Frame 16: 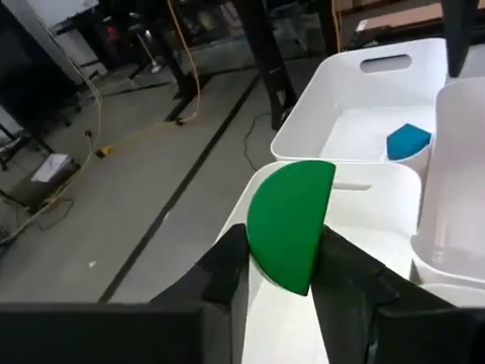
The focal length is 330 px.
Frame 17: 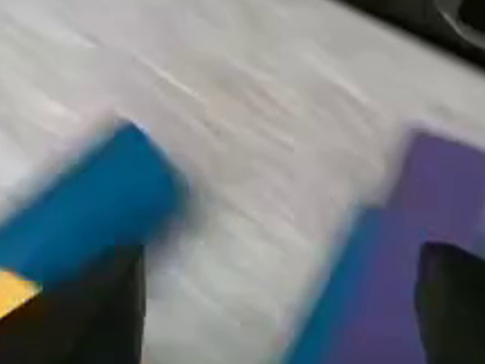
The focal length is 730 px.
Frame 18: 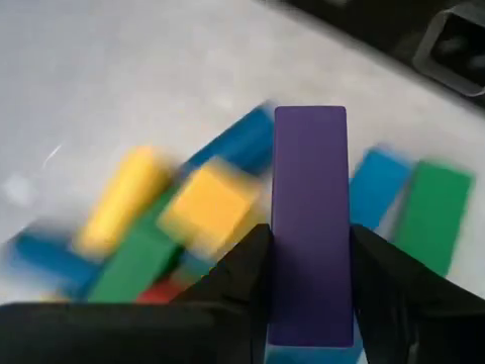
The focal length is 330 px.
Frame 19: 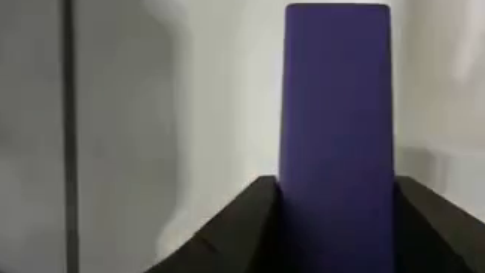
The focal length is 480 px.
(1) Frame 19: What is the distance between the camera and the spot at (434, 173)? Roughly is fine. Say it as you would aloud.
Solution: Twenty-nine centimetres.
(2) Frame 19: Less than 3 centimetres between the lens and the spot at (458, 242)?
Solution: No.
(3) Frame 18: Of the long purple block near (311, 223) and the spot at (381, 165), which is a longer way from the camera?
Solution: The spot at (381, 165).
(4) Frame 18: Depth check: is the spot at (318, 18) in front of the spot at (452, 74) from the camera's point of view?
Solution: No.
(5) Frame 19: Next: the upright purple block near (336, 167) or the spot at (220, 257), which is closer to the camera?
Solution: The spot at (220, 257).
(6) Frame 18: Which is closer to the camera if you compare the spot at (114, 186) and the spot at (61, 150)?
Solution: The spot at (114, 186).
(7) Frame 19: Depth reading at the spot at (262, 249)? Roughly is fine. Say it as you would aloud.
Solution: Seven centimetres.
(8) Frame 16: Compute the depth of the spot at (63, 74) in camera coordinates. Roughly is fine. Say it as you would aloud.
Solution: Four hundred sixteen centimetres.
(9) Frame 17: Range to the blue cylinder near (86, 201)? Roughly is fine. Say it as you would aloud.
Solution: Eighteen centimetres.
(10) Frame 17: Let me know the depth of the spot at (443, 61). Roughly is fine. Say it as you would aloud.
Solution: Twenty-two centimetres.
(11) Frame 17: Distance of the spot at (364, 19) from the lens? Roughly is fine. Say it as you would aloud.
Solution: Twenty-three centimetres.
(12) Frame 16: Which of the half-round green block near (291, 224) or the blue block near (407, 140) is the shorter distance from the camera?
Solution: The half-round green block.
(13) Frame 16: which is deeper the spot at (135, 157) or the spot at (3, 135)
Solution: The spot at (3, 135).
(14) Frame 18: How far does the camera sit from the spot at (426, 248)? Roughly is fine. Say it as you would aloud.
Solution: Sixteen centimetres.
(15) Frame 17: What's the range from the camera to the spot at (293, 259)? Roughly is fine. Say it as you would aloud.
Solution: Twenty centimetres.
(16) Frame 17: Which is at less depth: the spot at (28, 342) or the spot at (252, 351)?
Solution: The spot at (28, 342).
